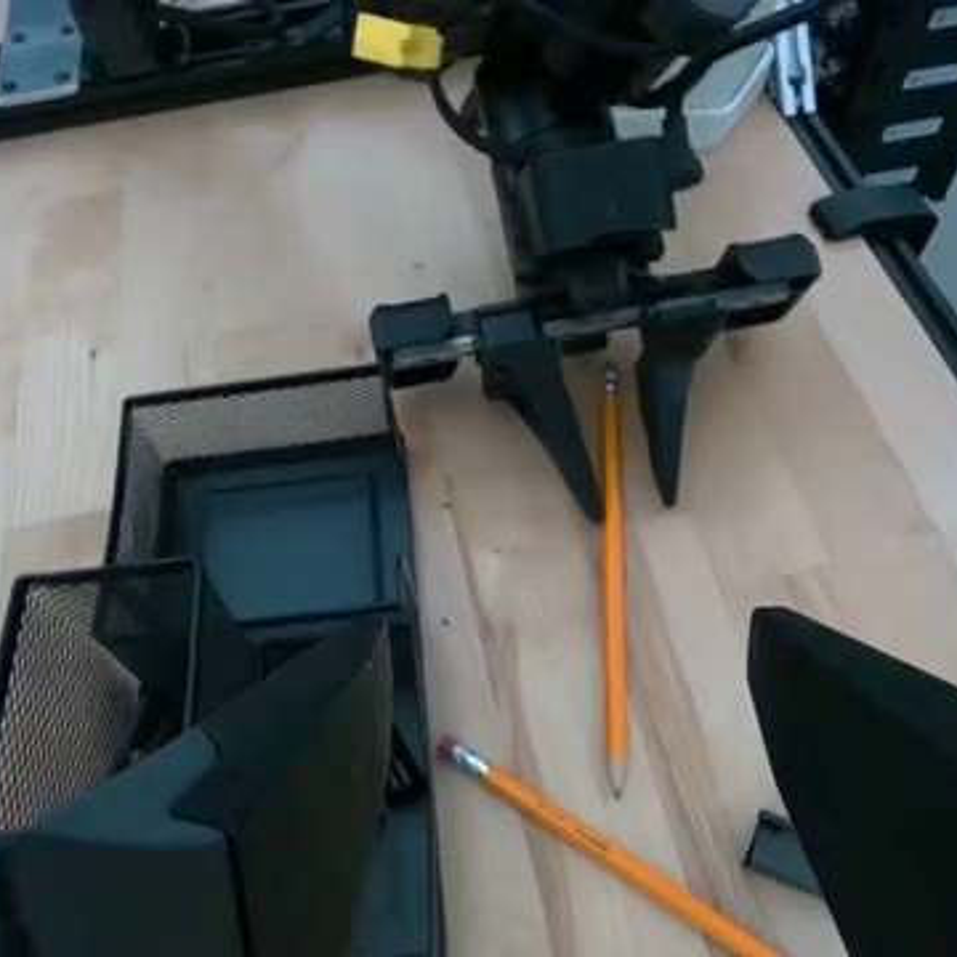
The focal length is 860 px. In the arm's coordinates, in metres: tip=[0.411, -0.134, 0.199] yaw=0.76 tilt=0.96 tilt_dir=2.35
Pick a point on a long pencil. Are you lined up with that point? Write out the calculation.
Long pencil: at (506, 785)
Where the gripper would land if lowered straight down: (534, 909)
Gap right in the image ≈ -0.009 m
Gap up in the image ≈ 0.037 m
Image right, in the arm's axes = (cos(yaw), sin(yaw)) = (cos(0.76), sin(0.76)) = (0.725, 0.689)
Image up, in the arm's axes = (-sin(yaw), cos(yaw)) = (-0.689, 0.725)
Move = gap right * image right + gap up * image up = -0.009 * (0.725, 0.689) + 0.037 * (-0.689, 0.725) = (-0.032, 0.021) m
Target = tip + move = (0.411, -0.134) + (-0.032, 0.021) = (0.379, -0.113) m
Distance to move = sqrt((-0.032)^2 + 0.021^2) = 0.038 m
Lined up (within 0.02 m)? 0.038 >= 0.02, so no
